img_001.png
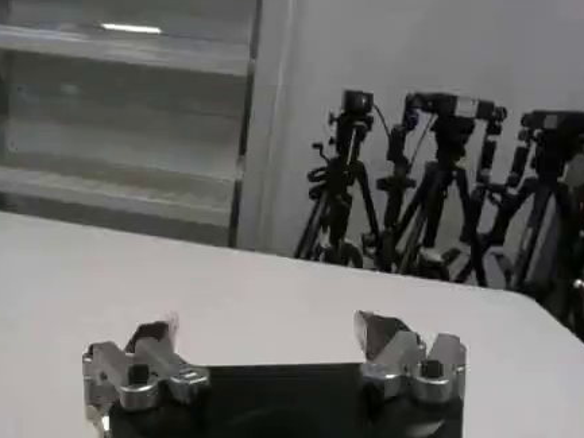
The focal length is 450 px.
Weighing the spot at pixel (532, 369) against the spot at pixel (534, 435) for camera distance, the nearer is the spot at pixel (534, 435).
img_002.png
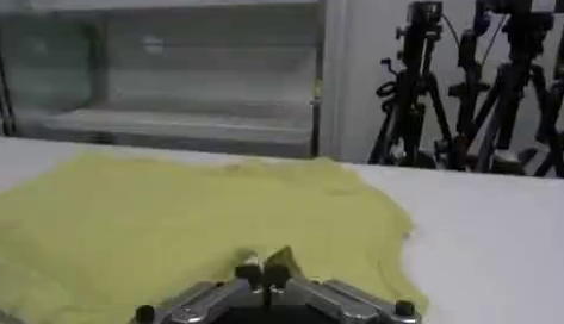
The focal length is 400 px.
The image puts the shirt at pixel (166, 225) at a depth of 16.8 in.
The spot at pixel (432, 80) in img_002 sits 43.6 in from the camera.
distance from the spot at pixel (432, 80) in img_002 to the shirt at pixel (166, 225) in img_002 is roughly 35.8 in
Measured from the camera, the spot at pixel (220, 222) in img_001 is 43.3 in away.
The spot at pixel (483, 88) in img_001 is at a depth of 61.6 in.
